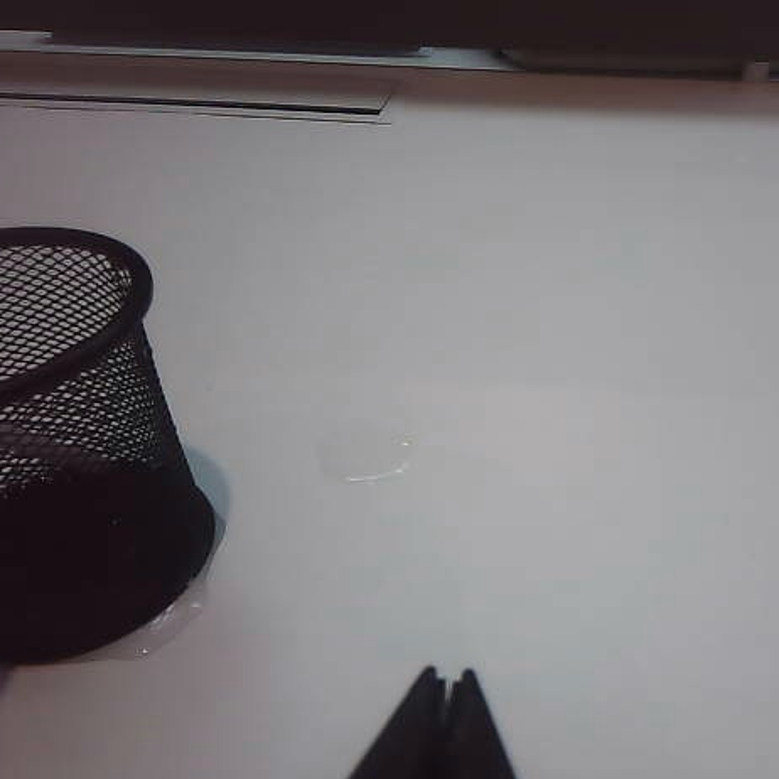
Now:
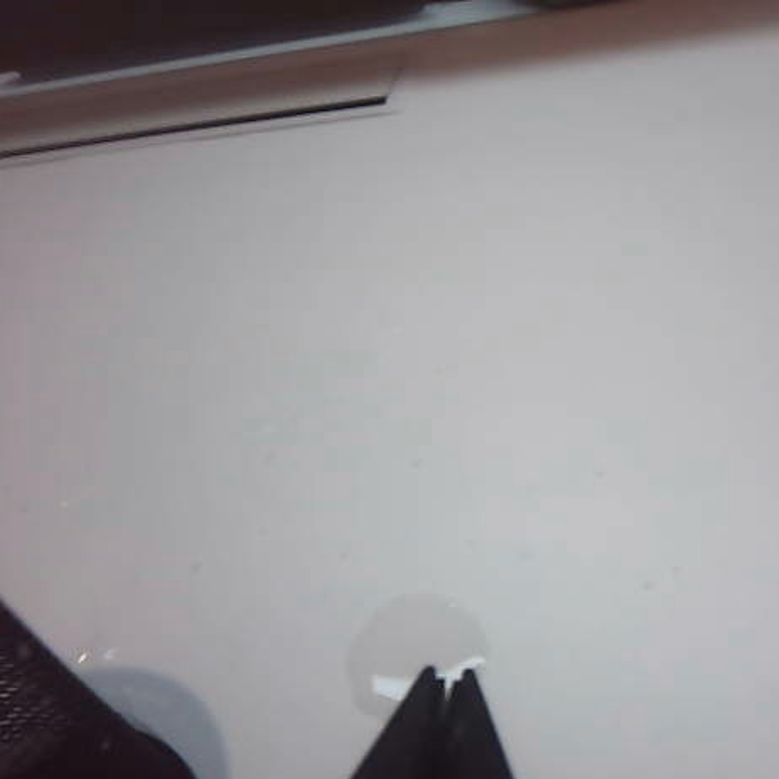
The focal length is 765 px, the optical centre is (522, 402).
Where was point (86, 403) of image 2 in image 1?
hidden
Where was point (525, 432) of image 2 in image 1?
[459, 346]
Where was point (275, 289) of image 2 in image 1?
[280, 233]
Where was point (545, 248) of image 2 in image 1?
[492, 237]
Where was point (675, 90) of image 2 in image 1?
[609, 147]
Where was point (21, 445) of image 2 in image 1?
hidden
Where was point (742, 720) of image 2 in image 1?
[571, 504]
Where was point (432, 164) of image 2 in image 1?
[413, 167]
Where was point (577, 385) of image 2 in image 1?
[501, 324]
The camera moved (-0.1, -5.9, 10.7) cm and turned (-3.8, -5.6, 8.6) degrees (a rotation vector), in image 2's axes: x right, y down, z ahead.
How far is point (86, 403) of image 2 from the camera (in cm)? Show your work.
Match in image 1: hidden, so can't triangulate
Depth: about 31.1 cm
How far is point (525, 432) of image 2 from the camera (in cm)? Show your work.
Match in image 1: (459, 346)
Lens distortion: small
With the camera's turn undone = (459, 346) rotated by (3.8, 5.6, -8.6) degrees = (522, 300)
Disparity in y = 300 - 432 = -132 px
Pixels from centre = 300 - 402 = -102 px
Depth = (focal length * move down - pixels from centre * move ahead) / disparity = (765 * (-5.9) - (-102) * 10.7) / (-132) = (-4513.5 - (-1091.4)) / (-132) = -3422.1 / (-132) = 25.9 cm
